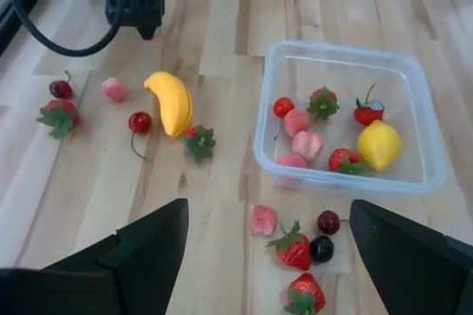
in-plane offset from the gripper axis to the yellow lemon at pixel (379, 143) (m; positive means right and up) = [0.127, -0.027]
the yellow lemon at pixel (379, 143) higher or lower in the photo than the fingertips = higher
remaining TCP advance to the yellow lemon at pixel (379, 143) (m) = 0.184
